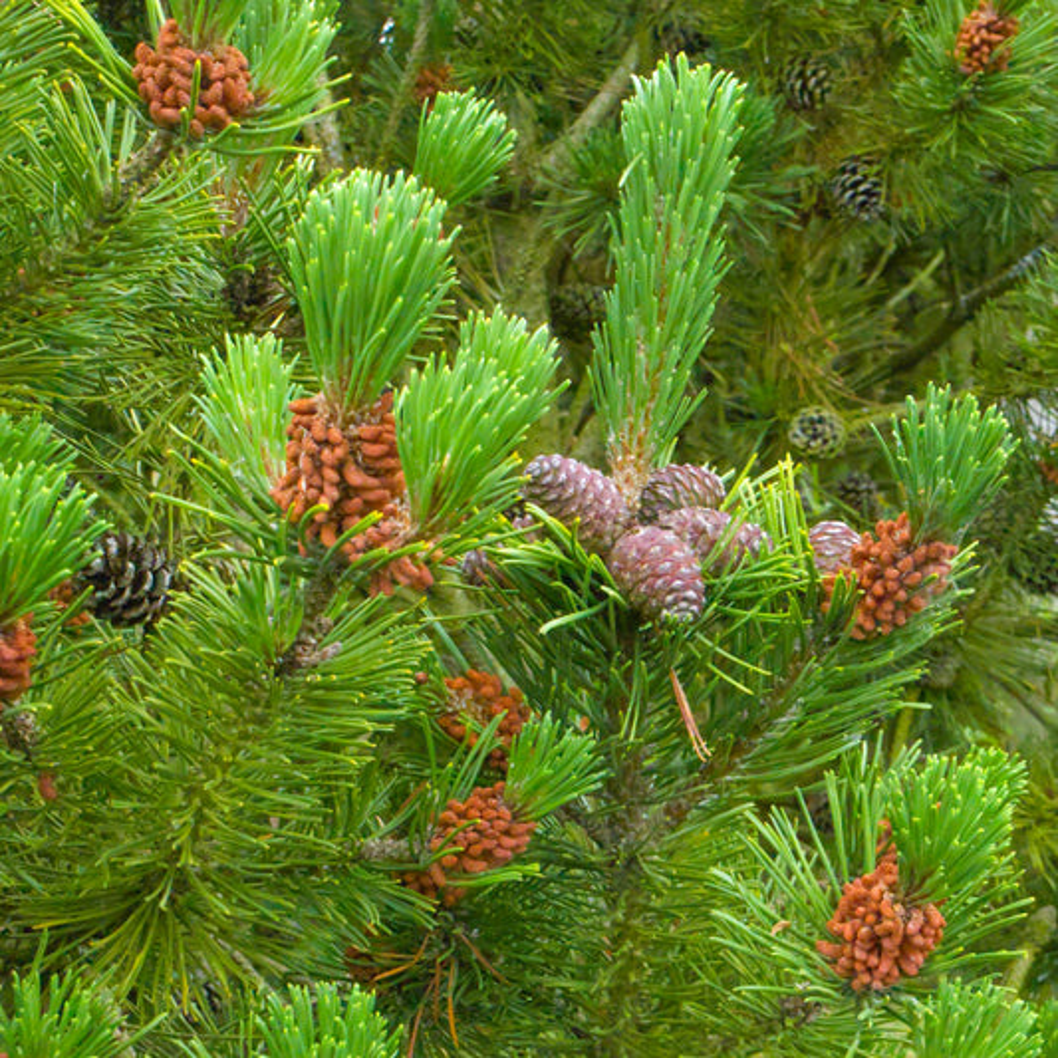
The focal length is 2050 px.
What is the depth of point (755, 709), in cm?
69.1
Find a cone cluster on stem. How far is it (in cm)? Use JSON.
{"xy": [648, 529], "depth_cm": 63.4}
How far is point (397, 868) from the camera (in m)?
0.68
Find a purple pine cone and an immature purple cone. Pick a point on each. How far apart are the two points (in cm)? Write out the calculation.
Purple pine cone: pixel (658, 574), depth: about 62.1 cm
Immature purple cone: pixel (578, 499), depth: about 62.4 cm
Difference in the image plane: about 3.3 cm
Depth difference = 62.4 - 62.1 = 0.3 cm
Total distance = sqrt(difference in the image plane^2 + depth difference^2) = sqrt(3.3^2 + 0.3^2) = 3.3 cm
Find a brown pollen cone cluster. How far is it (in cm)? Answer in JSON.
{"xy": [350, 485], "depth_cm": 56.5}
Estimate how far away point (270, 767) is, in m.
0.62
